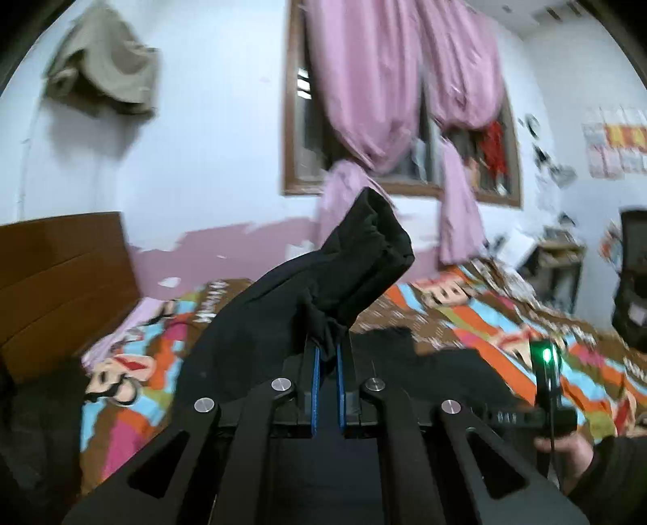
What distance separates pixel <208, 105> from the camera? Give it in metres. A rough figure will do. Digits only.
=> 0.95
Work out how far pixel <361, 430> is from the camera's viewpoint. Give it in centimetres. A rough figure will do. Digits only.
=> 6
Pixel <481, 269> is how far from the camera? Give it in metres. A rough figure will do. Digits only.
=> 1.17
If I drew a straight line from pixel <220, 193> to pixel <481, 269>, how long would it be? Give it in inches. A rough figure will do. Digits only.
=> 56
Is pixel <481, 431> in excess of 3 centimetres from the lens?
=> yes
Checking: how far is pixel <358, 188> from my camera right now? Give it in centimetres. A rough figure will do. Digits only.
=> 113
